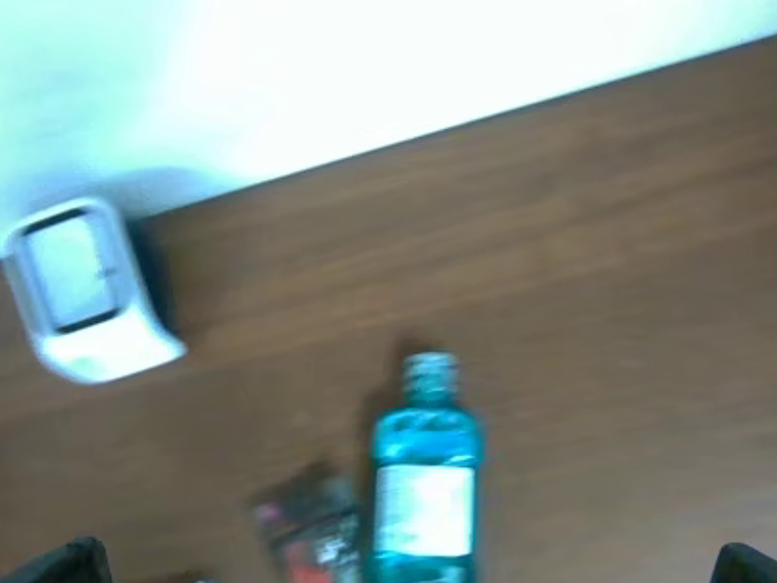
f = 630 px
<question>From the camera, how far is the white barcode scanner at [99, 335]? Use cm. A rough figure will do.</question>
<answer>46 cm</answer>
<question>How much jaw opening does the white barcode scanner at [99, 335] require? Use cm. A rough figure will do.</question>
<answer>10 cm</answer>
